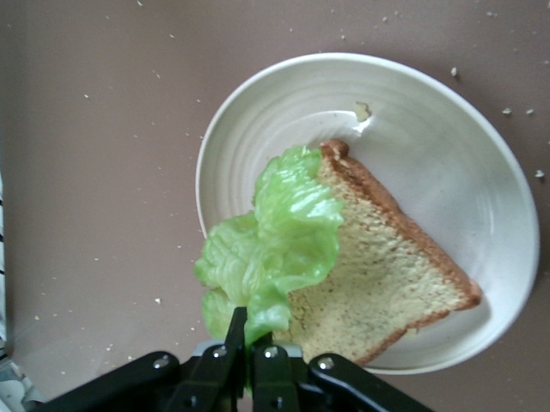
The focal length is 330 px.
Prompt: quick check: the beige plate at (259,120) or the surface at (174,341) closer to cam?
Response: The beige plate at (259,120).

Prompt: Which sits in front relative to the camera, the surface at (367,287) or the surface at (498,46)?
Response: The surface at (498,46).

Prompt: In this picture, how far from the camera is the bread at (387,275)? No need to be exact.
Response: 18 centimeters.

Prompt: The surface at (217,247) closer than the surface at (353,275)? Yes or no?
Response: Yes.

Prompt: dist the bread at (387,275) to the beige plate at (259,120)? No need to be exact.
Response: 12 centimeters.

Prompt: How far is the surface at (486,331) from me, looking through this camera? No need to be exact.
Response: 17 centimeters.

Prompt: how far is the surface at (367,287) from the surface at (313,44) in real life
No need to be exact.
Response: 14 centimeters.

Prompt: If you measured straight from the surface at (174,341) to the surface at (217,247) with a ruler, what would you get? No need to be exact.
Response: 29 centimeters.

